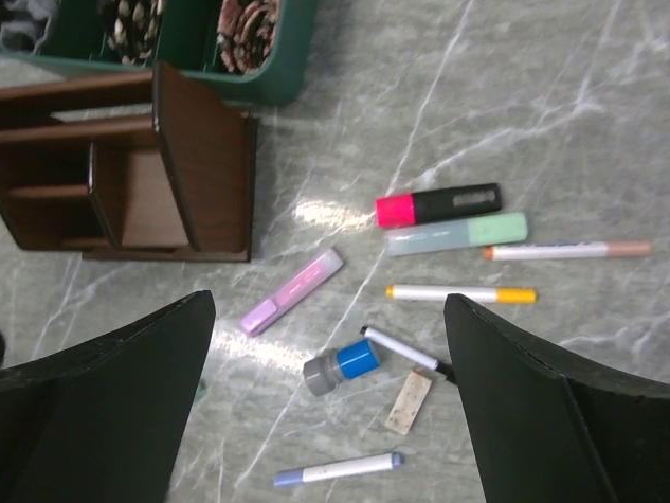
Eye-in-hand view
In this photo, of the dark brown organiser at column 133, row 168 and pixel column 76, row 174, the one closer to the camera is the dark brown organiser at column 133, row 168.
The depth at the pink-and-black marker at column 438, row 204 is 352 millimeters.
The estimated depth of the mint marker at column 457, row 234 from the camera is 347 millimeters.
Between pixel column 101, row 309 and the grey-blue cylinder at column 341, row 366, the one lying at greater depth is pixel column 101, row 309.
The photo places the yellow-tipped pen at column 429, row 293 at a depth of 360 millimeters.
The segment joining the blue-tipped pen at column 336, row 468 and the lilac bar at column 292, row 291 has a length of 167 millimeters.
The distance between the camera and the lilac bar at column 292, row 291 comes out to 387 millimeters.
